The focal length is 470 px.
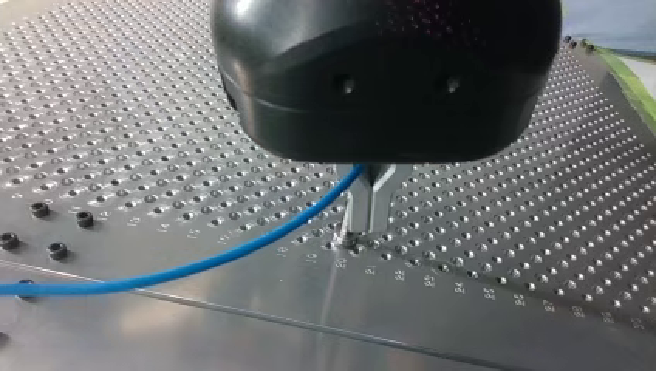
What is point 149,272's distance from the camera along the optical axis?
281 mm

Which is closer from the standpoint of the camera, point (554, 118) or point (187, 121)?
point (187, 121)

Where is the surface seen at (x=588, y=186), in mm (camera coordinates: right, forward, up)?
(238, 440, 13)

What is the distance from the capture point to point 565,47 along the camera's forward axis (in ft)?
2.581

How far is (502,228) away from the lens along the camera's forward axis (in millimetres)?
369

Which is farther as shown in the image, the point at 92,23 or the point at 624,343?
the point at 92,23

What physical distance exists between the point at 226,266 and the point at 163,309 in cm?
4.6

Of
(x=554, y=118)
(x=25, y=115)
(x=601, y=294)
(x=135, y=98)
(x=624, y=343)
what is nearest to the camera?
(x=624, y=343)

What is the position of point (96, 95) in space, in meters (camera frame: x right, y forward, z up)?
(-0.216, 0.431, 0.096)

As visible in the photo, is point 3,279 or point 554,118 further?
point 554,118

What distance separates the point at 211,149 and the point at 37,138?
130 millimetres

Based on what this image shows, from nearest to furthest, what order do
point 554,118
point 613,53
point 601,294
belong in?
point 601,294 → point 554,118 → point 613,53

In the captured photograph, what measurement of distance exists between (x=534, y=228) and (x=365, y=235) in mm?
143

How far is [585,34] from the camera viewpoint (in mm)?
867

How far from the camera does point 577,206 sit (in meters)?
0.411

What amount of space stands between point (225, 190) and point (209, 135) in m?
0.079

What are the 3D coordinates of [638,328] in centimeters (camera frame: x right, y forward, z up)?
(19.9, 30.8, -8.4)

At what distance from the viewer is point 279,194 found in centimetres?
36.0

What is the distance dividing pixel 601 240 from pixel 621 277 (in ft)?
0.141

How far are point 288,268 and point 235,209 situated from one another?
6.7 centimetres

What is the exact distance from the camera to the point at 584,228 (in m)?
0.389

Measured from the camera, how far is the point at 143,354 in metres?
0.240

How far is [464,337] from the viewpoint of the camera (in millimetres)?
280
